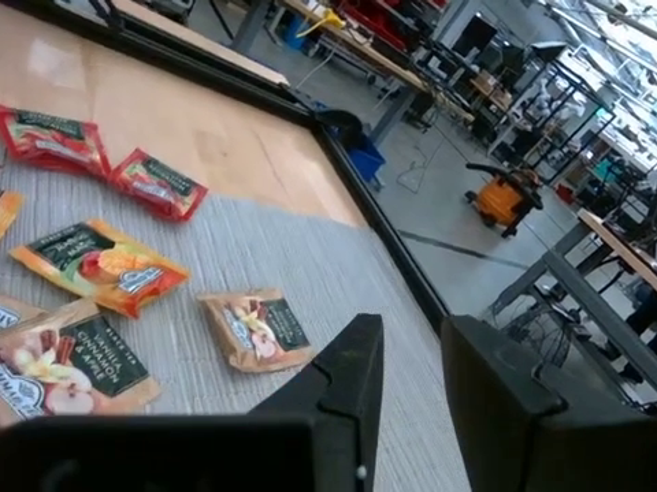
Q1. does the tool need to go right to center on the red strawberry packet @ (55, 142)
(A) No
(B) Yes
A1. A

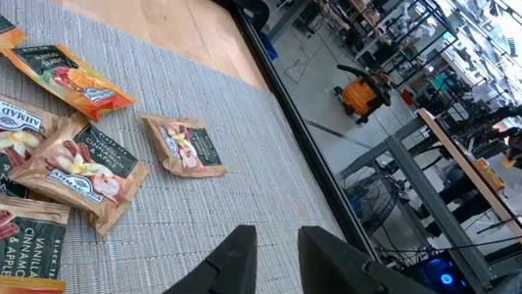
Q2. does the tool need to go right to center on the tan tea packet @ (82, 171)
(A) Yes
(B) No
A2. B

